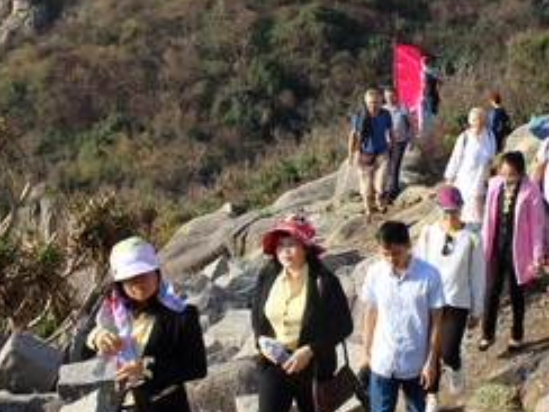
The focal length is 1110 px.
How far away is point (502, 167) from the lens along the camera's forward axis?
7.63m

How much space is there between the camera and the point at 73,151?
32667 mm

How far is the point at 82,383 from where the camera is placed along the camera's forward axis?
8.72 meters

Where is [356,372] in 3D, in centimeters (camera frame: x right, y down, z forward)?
(57, 115, 767)

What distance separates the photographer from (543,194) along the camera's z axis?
27.6 feet

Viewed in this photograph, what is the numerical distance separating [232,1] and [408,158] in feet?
72.9

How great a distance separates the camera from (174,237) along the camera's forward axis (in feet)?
60.8

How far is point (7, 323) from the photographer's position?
11.5 metres

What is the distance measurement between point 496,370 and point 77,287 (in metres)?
8.80

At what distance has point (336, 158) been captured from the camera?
73.9ft

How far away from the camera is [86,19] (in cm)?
3865

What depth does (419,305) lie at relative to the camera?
554 cm

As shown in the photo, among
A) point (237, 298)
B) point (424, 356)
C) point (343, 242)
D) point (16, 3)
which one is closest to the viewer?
point (424, 356)

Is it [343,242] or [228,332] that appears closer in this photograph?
[228,332]

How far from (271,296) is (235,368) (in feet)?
8.14

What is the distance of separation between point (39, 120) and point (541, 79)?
57.2 ft

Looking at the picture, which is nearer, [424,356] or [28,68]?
[424,356]

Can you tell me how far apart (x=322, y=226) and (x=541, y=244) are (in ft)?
25.4

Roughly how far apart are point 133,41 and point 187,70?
2.94 metres

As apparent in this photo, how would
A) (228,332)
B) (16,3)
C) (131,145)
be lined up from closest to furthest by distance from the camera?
(228,332) < (131,145) < (16,3)

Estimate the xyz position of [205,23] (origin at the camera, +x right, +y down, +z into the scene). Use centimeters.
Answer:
(-226, -604, 3665)

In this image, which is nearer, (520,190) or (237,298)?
(520,190)

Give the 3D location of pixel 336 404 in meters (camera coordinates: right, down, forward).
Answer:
(0.42, 1.32, 7.40)
